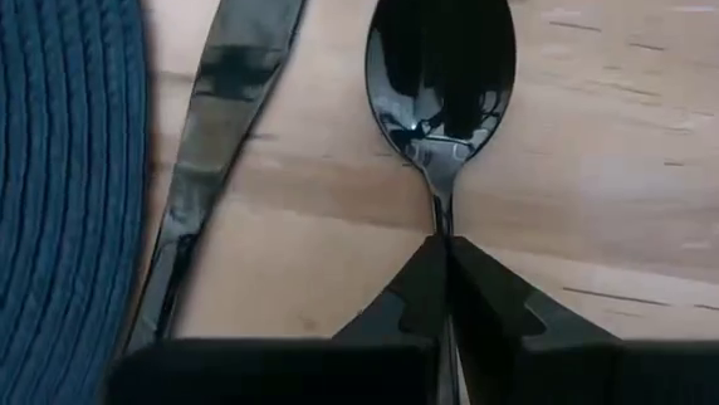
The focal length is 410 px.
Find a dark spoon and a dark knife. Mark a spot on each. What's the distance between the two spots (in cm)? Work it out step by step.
Dark spoon: at (439, 59), depth ≈ 10.6 cm
Dark knife: at (226, 116), depth ≈ 11.2 cm
Difference in the image plane ≈ 5.9 cm
Depth difference = 11.2 − 10.6 = 0.6 cm
Distance = √(difference in the image plane² + depth difference²) = √(5.9² + 0.6²) = 5.9 cm
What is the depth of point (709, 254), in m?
0.121
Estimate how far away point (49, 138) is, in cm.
10.9
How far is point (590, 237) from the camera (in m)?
0.118
